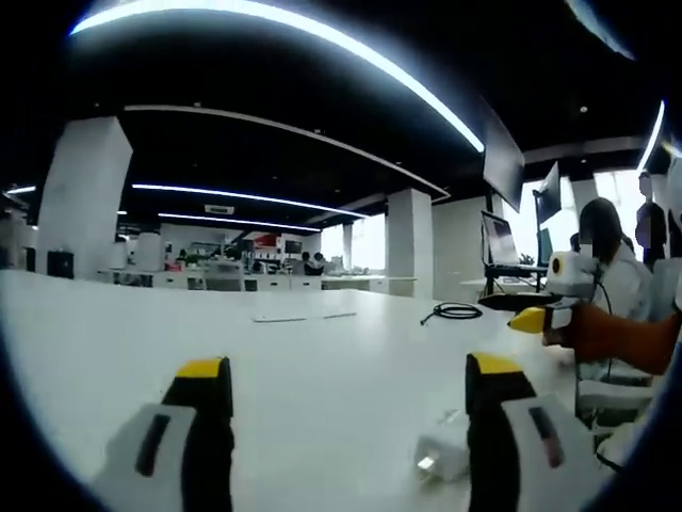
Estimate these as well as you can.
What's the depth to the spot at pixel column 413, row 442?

approx. 12.3cm

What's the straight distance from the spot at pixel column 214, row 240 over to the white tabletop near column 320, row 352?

approx. 674.8cm

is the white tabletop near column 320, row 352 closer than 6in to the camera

no

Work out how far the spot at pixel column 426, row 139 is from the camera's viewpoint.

approx. 303.1cm

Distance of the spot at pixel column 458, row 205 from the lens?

approx. 487.9cm

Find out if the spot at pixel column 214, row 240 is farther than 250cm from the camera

yes

